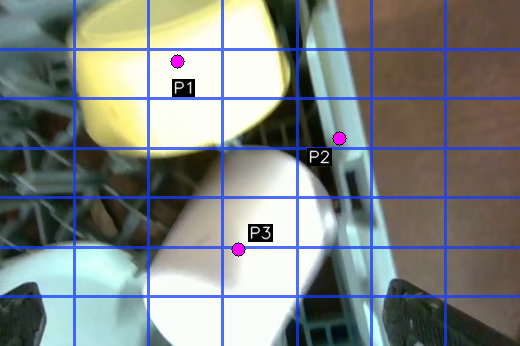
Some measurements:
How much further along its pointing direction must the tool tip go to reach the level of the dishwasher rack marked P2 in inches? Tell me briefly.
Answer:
Around 2.8 inches forward.
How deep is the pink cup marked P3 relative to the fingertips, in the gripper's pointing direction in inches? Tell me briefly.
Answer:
1.7 inches forward.
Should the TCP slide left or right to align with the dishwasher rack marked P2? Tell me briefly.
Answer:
Right, as far as I can tell.
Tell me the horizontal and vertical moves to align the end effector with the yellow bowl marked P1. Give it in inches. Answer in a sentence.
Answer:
Shift 0.6 inches left and 1.9 inches up.
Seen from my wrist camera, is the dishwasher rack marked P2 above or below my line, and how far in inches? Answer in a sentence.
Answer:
Move 0.7 inches up.
